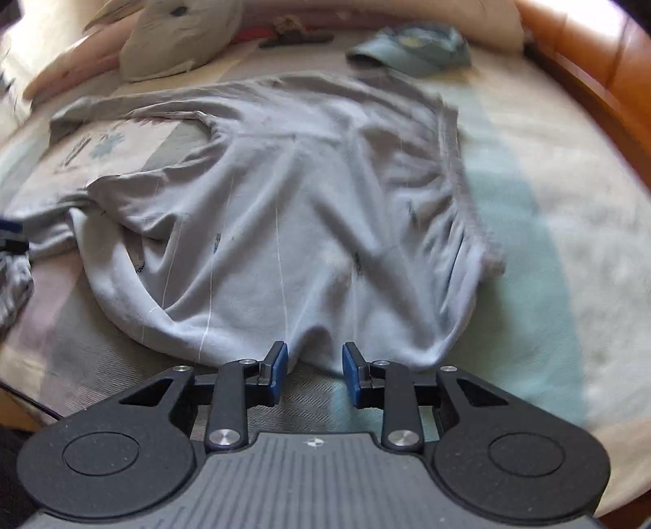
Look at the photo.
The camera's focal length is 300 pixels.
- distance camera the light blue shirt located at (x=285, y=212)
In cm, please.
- 22.9 cm.
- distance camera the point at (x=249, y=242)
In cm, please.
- 21.6 cm.
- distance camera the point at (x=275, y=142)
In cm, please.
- 27.0 cm.
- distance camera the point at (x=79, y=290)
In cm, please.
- 20.9 cm.
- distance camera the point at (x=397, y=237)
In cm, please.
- 20.0 cm.
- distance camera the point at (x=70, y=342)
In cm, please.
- 18.3 cm.
